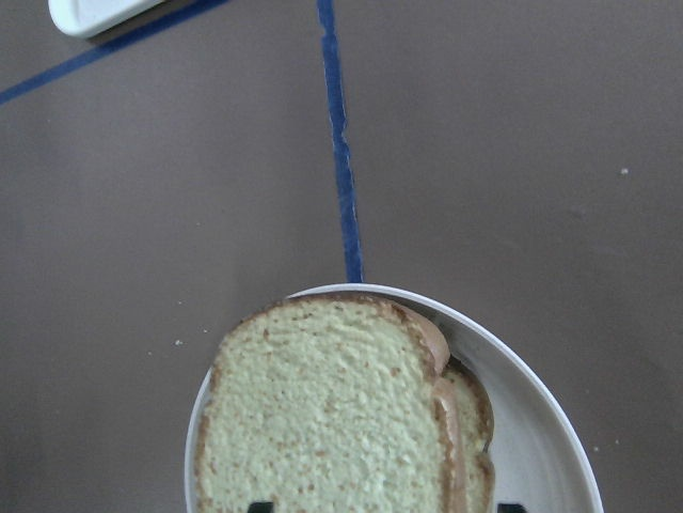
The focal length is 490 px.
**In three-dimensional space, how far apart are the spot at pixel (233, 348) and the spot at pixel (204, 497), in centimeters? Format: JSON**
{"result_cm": 6.5}

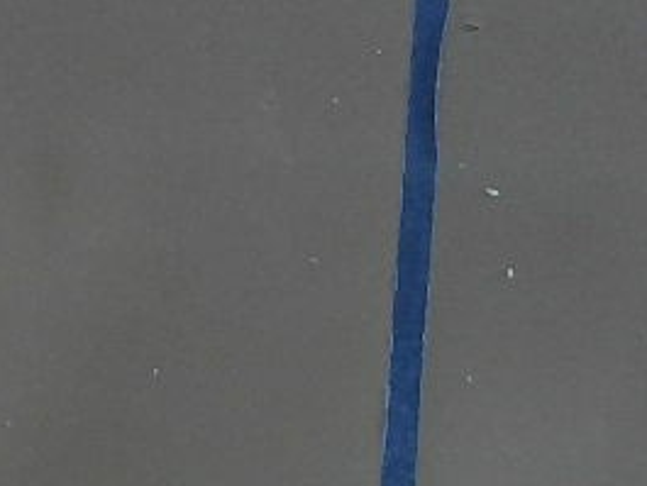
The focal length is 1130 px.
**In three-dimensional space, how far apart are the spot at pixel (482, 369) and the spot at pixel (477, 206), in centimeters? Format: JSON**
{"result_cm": 4.7}

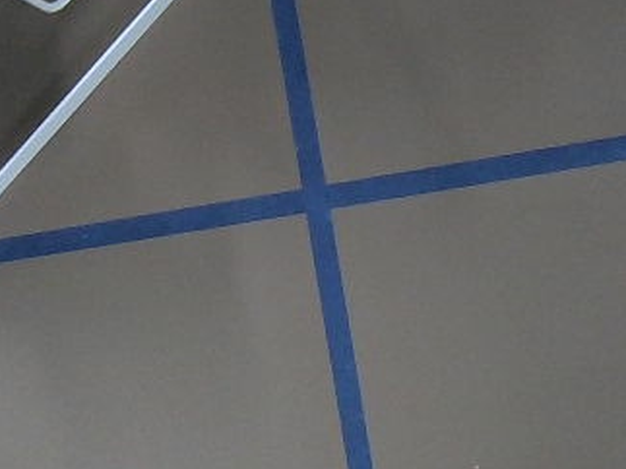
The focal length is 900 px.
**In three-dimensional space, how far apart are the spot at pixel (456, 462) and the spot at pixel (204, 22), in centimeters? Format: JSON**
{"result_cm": 19.9}

